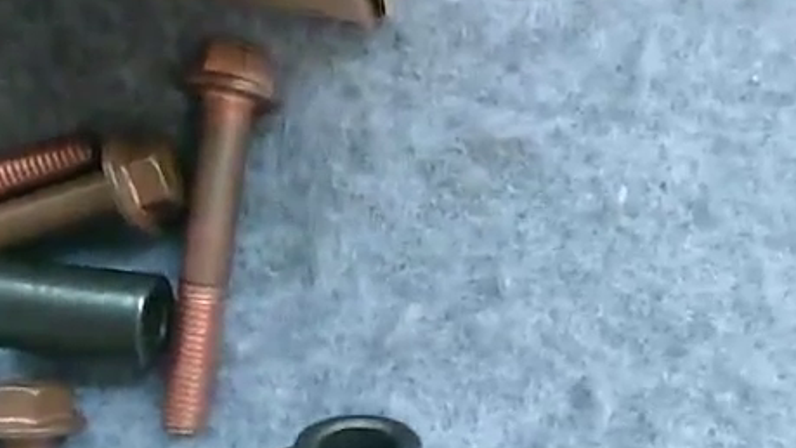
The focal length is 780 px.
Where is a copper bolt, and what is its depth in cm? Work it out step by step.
Location: (234, 80)
Opposite edges: (208, 413), (236, 40)
Size in pixels = √((236 - 208)² + (413 - 40)²) = 374 px
True size ≈ 7.1 cm
Distance from the camera = focal length · true size / size in pixels = 780 · 7.1 / 374 = 14.8 cm
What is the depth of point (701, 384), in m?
0.15
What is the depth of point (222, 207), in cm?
14.8
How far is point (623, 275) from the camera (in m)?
0.16
